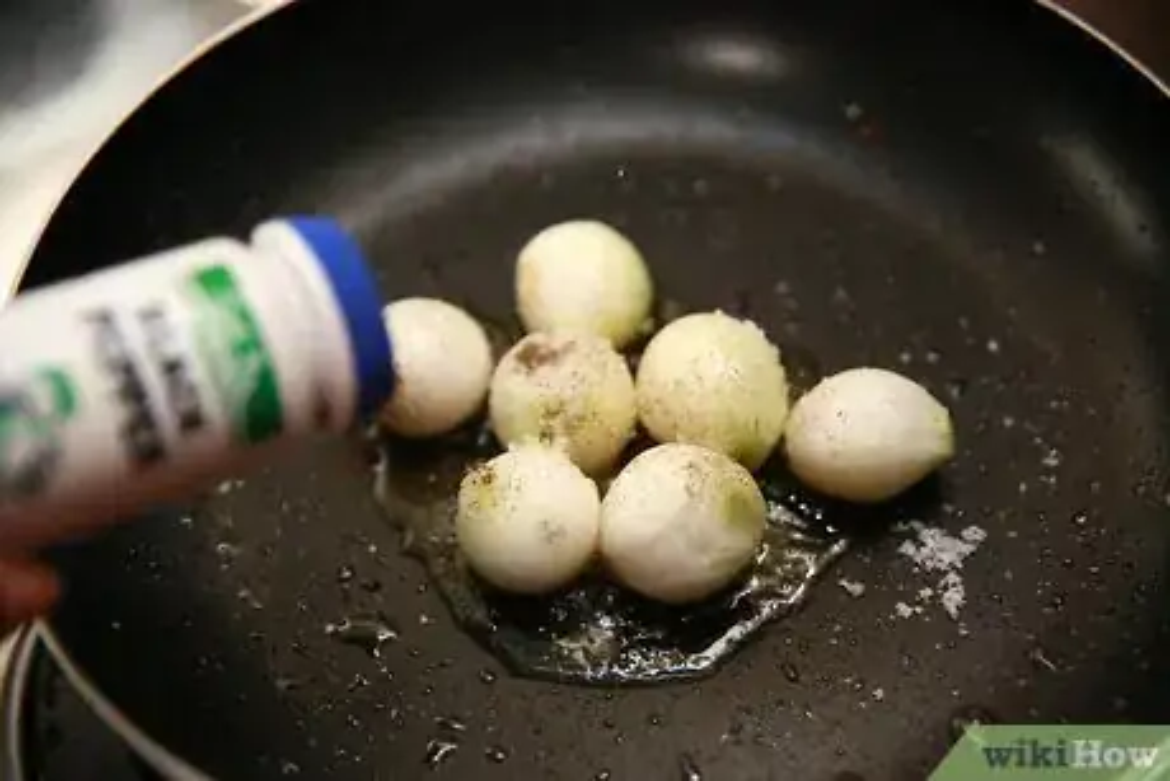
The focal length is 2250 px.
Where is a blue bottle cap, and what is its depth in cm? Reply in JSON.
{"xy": [354, 304], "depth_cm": 44.0}
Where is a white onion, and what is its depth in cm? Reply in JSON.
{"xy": [868, 436], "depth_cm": 55.6}
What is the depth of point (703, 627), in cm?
55.5
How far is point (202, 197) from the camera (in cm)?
62.0
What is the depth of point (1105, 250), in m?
0.61
